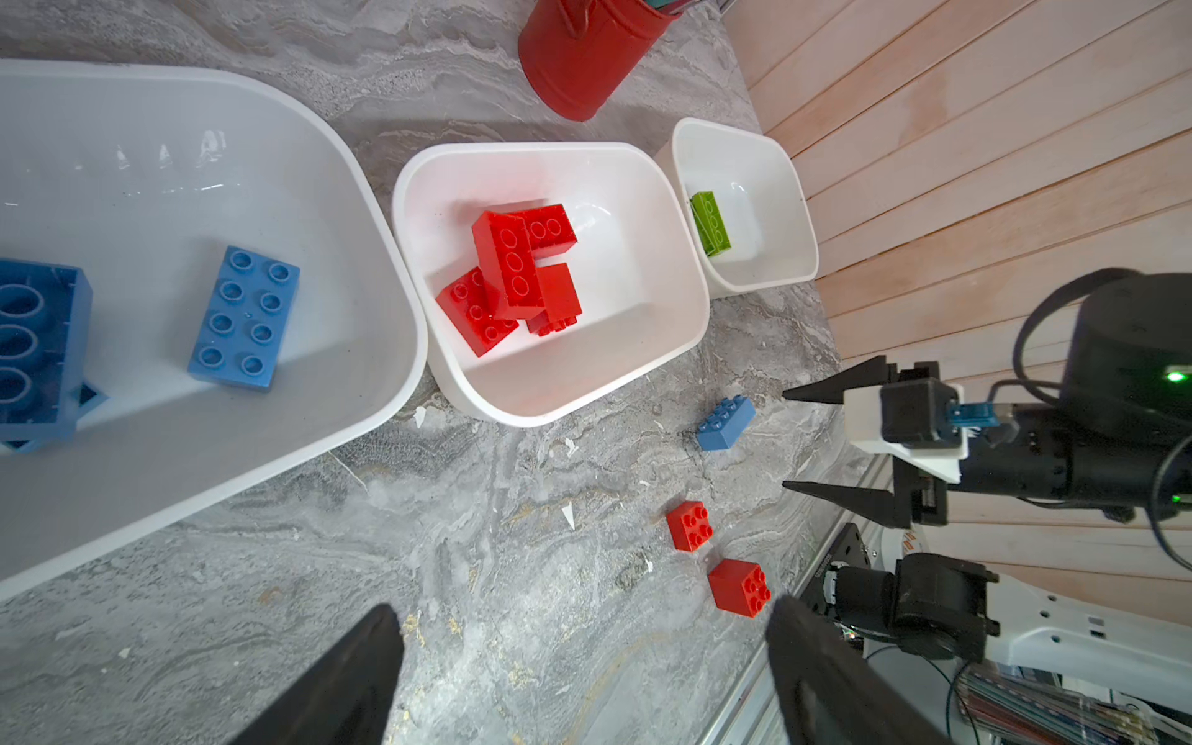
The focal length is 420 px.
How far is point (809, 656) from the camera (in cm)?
7.7
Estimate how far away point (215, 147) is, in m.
0.207
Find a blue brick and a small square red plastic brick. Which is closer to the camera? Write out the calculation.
Blue brick: at (242, 332), depth ~ 20.6 cm
Small square red plastic brick: at (739, 578), depth ~ 37.1 cm
Compare the depths: 20.6 < 37.1
Closer to the camera: blue brick
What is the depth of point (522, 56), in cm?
36.5
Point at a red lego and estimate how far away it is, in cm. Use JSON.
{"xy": [461, 298], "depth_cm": 27.1}
